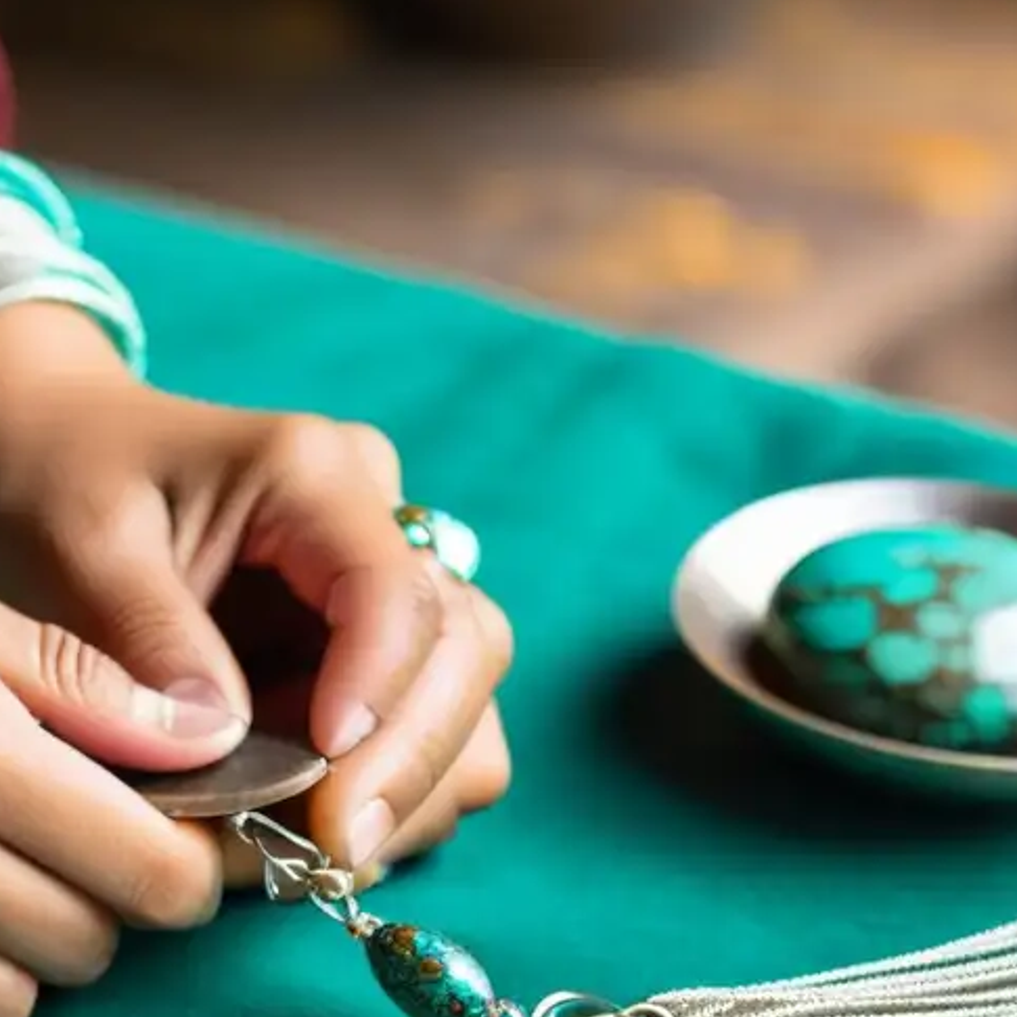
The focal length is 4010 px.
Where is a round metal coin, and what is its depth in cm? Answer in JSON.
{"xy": [237, 779], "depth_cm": 52.6}
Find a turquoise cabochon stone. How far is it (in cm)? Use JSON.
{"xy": [942, 637], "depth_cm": 56.2}
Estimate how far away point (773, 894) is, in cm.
55.5
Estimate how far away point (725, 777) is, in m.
0.583
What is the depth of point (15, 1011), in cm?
52.4
